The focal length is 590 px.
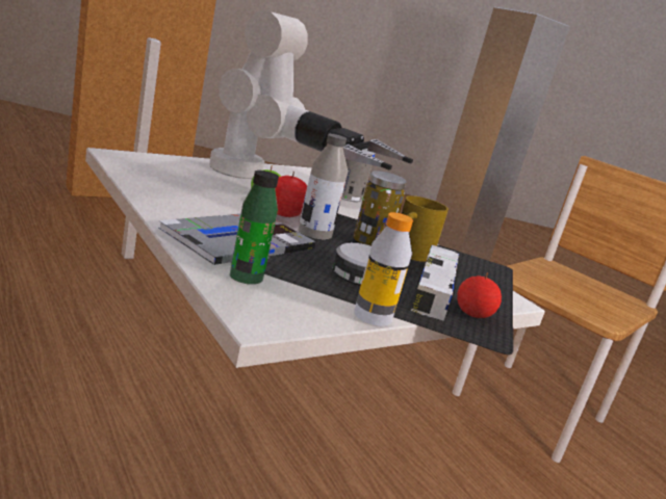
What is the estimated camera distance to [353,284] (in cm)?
83.5

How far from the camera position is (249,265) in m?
0.754

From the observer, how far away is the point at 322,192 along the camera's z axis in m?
0.950

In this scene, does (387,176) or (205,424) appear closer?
(387,176)

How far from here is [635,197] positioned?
189.7 centimetres

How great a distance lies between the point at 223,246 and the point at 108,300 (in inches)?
55.61

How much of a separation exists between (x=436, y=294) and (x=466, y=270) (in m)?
0.240

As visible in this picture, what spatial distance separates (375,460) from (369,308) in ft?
3.326

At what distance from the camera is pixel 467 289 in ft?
2.631

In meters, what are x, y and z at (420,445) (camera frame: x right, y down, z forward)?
(0.254, 0.568, 1.706)

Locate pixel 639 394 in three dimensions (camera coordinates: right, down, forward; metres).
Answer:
(1.227, 0.582, 2.305)

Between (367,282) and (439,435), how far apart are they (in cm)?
120.4

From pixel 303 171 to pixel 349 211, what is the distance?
27.0 cm

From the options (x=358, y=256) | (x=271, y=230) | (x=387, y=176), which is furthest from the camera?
(x=387, y=176)

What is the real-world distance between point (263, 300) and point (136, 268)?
1.764 metres

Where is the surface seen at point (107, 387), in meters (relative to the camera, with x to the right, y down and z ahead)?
(-0.609, 0.374, 1.656)

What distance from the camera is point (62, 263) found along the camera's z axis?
7.431 feet

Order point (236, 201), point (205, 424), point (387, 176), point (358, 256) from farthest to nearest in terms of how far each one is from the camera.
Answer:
point (205, 424) > point (236, 201) > point (387, 176) > point (358, 256)

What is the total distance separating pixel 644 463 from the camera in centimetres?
186.4

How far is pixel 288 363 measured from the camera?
77.26 inches

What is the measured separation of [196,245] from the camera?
815 millimetres

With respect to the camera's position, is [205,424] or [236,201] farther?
[205,424]

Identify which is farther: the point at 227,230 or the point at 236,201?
the point at 236,201
